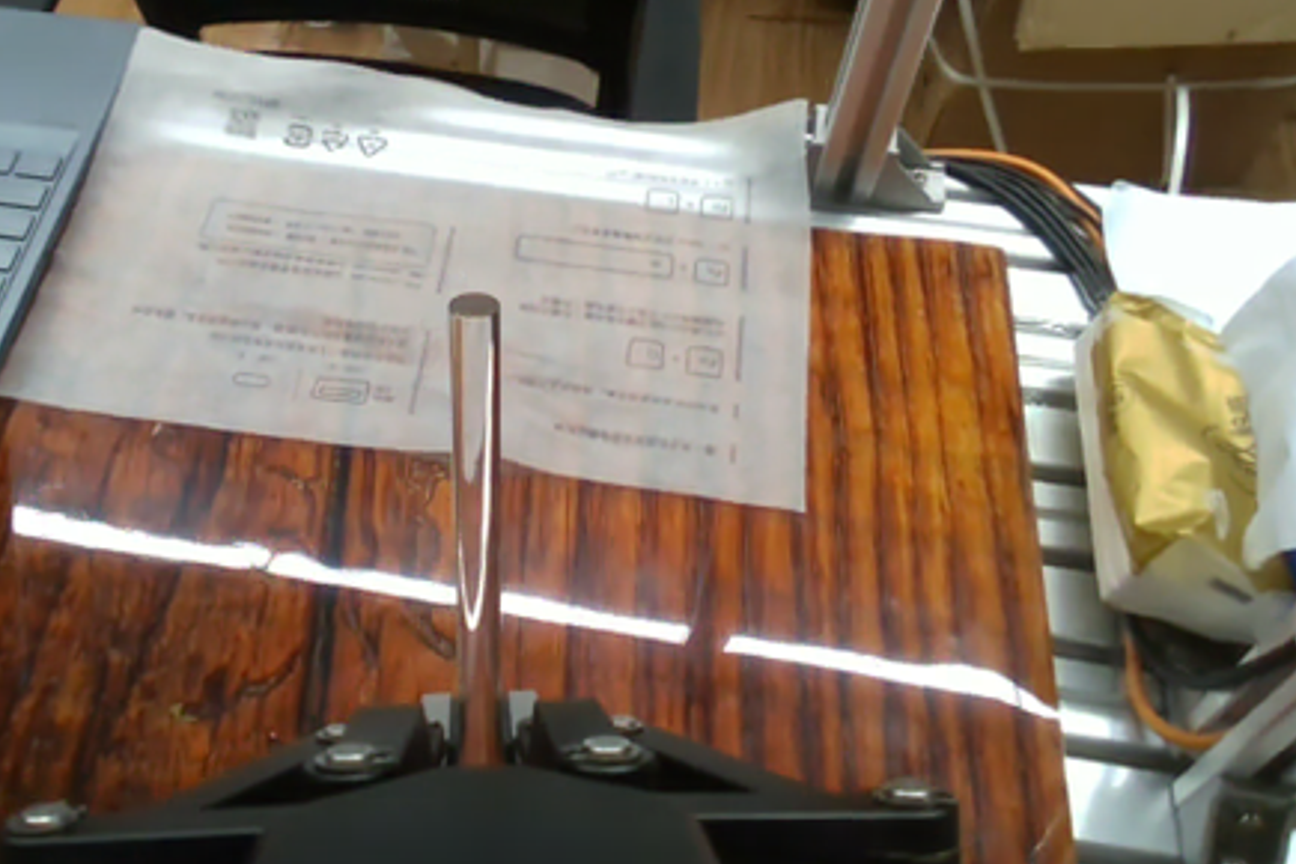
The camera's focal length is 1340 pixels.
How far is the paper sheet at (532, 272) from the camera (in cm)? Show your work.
Real size ≈ 34.2 cm
Edges: (76, 215), (806, 307)
Apparent size = √((806 - 76)² + (307 - 215)²) = 736 px
Distance = focal length × real size / apparent size = 1340 × 34.2 / 736 = 62.3 cm
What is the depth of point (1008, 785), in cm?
47.8
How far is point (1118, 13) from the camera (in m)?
1.52
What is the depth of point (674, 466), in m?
0.56
